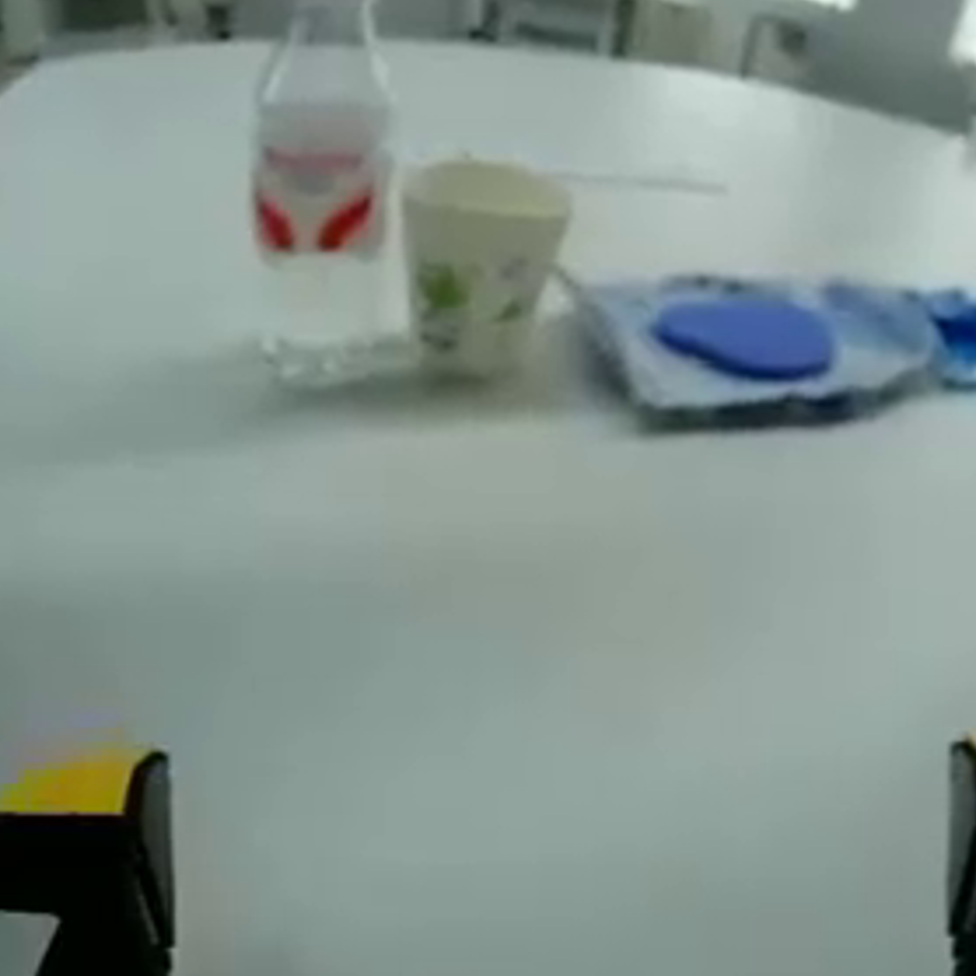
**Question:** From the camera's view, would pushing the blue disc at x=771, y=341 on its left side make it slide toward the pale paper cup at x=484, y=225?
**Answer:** no

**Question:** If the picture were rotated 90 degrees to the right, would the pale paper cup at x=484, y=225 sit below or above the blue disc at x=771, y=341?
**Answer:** above

